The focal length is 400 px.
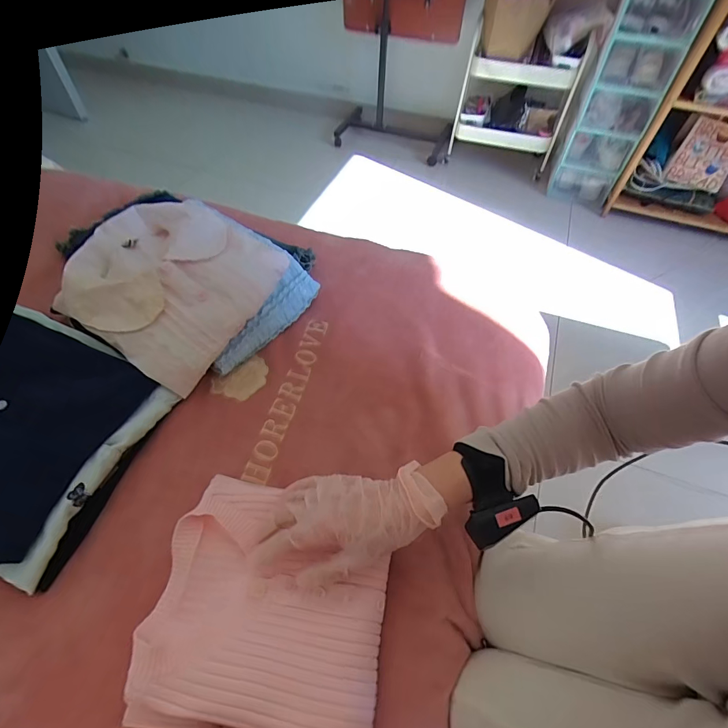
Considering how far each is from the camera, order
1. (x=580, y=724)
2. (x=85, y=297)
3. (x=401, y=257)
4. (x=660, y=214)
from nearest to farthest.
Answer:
(x=580, y=724), (x=85, y=297), (x=401, y=257), (x=660, y=214)

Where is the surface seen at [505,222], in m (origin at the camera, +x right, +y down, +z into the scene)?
(0.526, -0.524, 1.474)

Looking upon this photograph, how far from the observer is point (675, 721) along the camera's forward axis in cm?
33.9

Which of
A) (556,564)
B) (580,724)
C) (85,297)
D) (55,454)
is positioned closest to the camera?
(580,724)

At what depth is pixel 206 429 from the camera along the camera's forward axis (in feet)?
1.705

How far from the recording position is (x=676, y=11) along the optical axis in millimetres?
1314

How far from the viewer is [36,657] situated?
38.7cm

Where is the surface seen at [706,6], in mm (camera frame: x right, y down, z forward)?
(1084, -1132, 1257)

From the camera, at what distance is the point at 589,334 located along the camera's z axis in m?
1.229

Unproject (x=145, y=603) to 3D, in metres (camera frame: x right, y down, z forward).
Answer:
(-0.231, 0.253, 0.420)

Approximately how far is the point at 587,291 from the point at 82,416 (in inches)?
64.37

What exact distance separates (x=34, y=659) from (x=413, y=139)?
1.999 meters

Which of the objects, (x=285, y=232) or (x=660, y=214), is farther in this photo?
(x=660, y=214)

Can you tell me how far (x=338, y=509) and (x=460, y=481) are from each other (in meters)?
0.117

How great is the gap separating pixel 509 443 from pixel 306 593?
0.242 m

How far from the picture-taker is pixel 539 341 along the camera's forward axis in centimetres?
166.9

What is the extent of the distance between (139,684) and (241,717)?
0.295 feet

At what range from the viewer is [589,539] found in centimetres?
43.2

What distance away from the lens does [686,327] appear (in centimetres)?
154.4

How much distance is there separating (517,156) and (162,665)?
6.499 feet

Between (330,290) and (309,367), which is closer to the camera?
(309,367)

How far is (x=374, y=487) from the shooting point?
397 millimetres

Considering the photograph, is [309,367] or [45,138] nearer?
[309,367]
